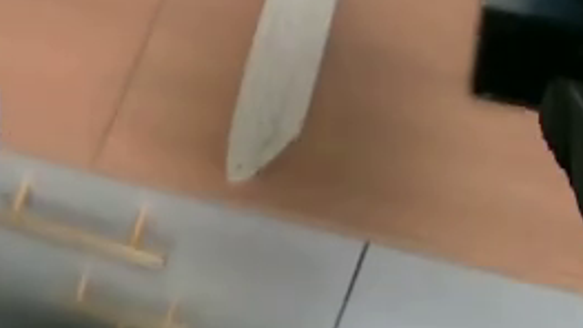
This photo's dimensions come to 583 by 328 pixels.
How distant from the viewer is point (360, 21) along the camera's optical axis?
17.56 inches

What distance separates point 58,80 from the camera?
16.48 inches

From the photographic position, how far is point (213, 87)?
1.380ft

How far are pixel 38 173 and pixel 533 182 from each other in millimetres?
276

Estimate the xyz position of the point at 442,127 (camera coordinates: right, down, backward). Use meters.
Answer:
(0.083, -0.021, -0.416)

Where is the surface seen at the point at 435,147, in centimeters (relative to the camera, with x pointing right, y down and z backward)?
(7.8, -0.9, -41.0)

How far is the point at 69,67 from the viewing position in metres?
0.42

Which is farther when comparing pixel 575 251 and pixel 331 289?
pixel 331 289

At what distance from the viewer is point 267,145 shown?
1.294 ft

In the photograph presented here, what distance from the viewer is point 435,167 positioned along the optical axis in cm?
40.4

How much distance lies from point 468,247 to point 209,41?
0.620 feet

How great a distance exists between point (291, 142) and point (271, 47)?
0.06 metres

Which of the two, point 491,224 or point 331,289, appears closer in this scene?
point 491,224

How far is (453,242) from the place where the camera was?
389mm

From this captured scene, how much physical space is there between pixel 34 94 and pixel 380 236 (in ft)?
0.70

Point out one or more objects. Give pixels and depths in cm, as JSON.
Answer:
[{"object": "knife", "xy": [300, 27], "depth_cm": 42.7}]

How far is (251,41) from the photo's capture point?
0.44m
